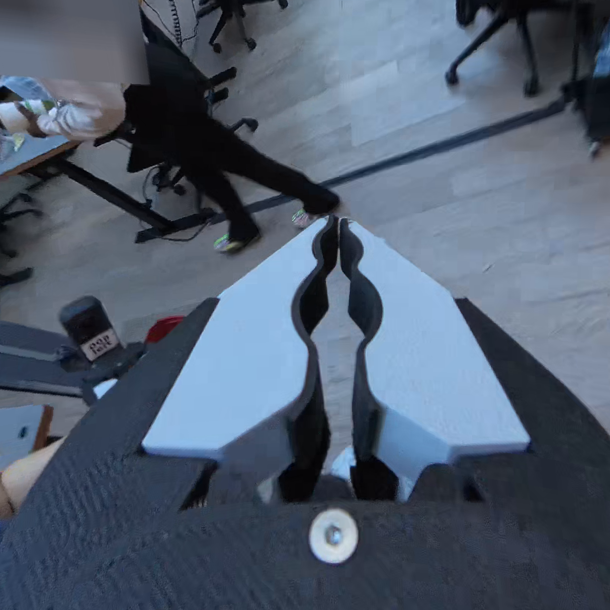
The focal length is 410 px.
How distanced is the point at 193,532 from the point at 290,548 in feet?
0.04

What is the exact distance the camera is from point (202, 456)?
6.8 centimetres

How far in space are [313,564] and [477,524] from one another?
2.1 centimetres

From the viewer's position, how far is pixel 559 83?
1.50 meters

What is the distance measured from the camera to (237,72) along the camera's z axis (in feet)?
9.18

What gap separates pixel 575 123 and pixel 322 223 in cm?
181.6

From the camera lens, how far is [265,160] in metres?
1.64

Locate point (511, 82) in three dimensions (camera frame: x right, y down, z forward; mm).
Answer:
(927, -997, 1619)

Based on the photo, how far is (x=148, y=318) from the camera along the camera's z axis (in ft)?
7.85

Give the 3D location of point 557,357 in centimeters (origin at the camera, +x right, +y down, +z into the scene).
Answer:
(82.0, 16.4, 126.8)

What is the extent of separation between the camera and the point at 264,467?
0.07 m

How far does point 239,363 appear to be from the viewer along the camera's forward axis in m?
0.08

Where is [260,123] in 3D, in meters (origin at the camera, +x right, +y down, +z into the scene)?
(-0.274, -1.156, 2.465)

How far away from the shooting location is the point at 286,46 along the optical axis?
2.59 meters

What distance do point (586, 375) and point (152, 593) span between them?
147.6 cm

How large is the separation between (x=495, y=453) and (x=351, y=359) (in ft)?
5.29

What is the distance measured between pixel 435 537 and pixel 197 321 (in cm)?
6.2

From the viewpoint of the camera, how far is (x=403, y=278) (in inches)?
3.92
